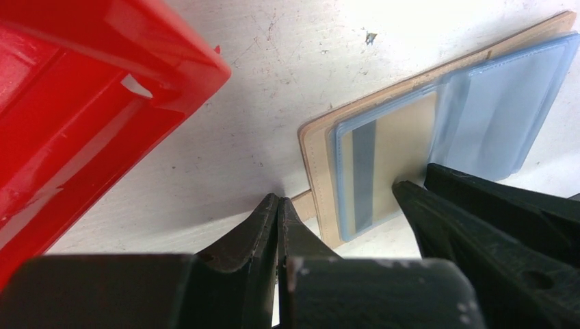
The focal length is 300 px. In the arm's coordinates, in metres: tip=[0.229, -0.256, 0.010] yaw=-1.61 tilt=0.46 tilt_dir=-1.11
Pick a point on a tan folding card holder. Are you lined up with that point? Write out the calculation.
Tan folding card holder: pixel (314, 142)
Where the gripper would land: (276, 199)
Gap right in the picture ≈ 0.020 m
Gap up in the picture ≈ 0.030 m
Picture right, in the arm's axes = (cos(yaw), sin(yaw)) = (cos(-1.61), sin(-1.61)) = (-0.039, -0.999)
Picture up, in the arm's axes = (-sin(yaw), cos(yaw)) = (0.999, -0.039)
Move = gap right × picture right + gap up × picture up = 0.020 × (-0.039, -0.999) + 0.030 × (0.999, -0.039) = (0.029, -0.021) m
New position = tip + move = (0.229, -0.256) + (0.029, -0.021) = (0.258, -0.277) m
Length of the move = √(0.029² + (-0.021)²) = 0.036 m
Lined up (within 0.02 m)? 0.036 ≥ 0.02, so no
